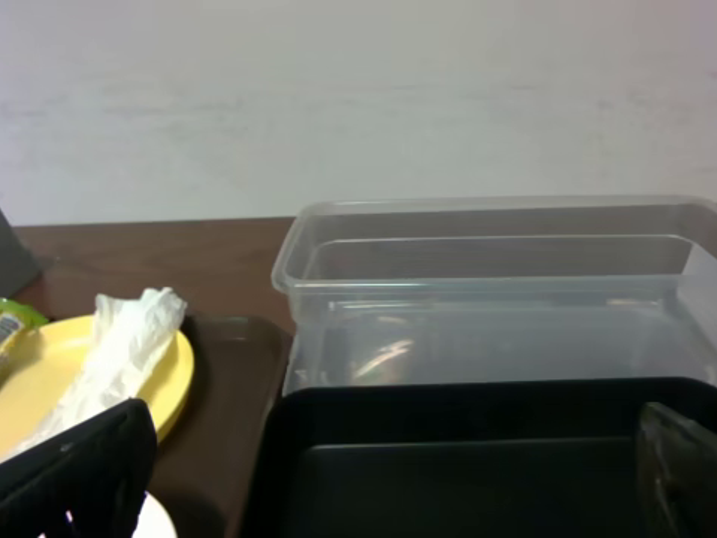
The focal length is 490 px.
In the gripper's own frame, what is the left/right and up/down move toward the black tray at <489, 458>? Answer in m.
In the tool frame, pointing the fingers straight at the black tray at <489, 458> calls for a shift of 0.061 m to the right and 0.157 m down.
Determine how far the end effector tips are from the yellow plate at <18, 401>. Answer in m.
The gap is 0.362 m.
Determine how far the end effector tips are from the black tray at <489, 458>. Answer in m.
The gap is 0.224 m.
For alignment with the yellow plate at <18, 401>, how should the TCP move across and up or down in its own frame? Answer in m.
The gripper should go 0.261 m to the left and 0.156 m down.
